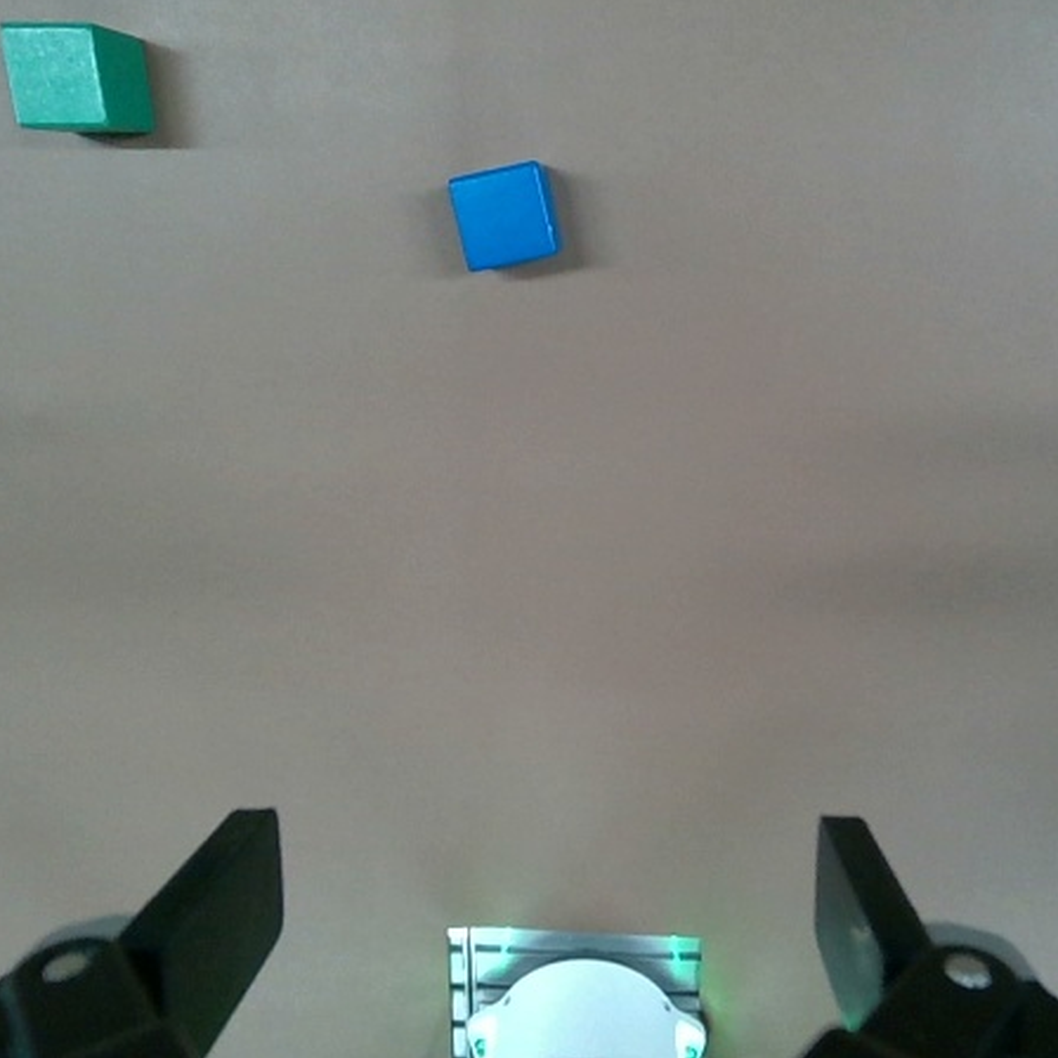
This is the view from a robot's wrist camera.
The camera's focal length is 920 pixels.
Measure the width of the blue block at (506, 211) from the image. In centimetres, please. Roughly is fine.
5 cm
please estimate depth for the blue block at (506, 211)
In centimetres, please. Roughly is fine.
49 cm
